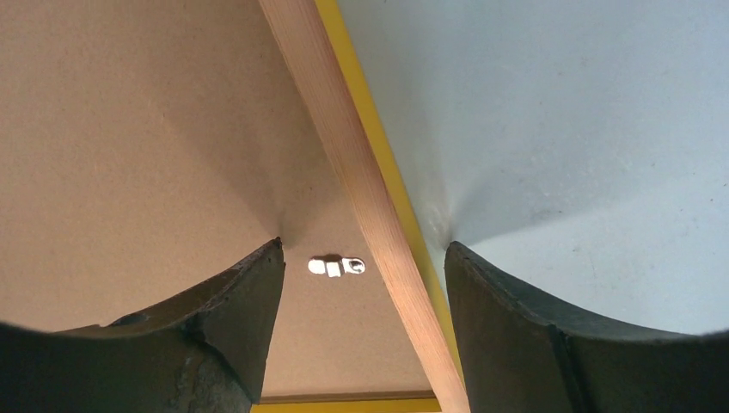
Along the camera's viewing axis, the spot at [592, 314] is 8.1 cm out.
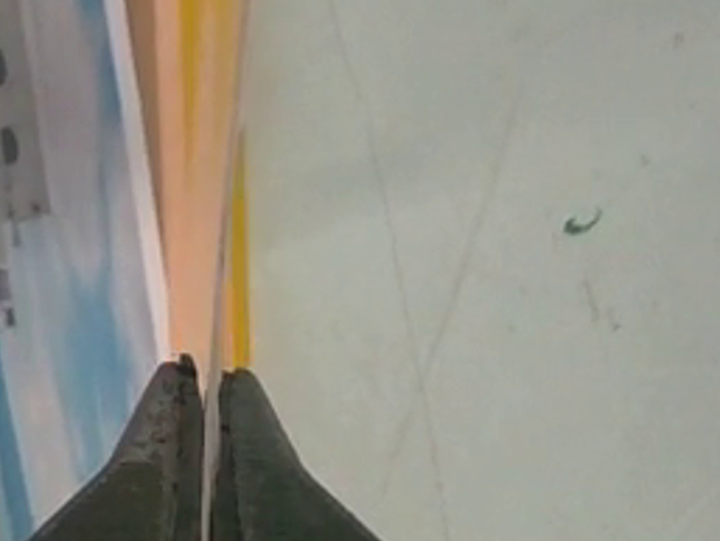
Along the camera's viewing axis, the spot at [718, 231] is 27.4 cm out.
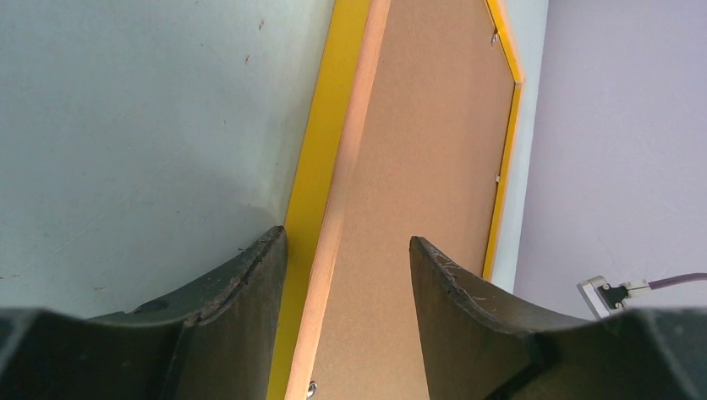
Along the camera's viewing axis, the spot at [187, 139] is 11.2 cm out.
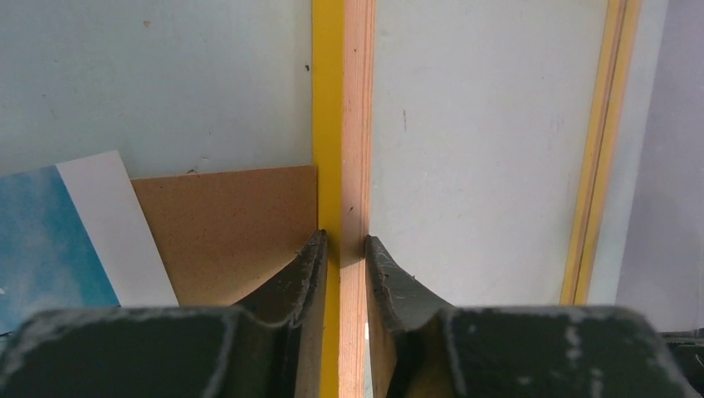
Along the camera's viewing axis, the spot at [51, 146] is 9.3 cm out.
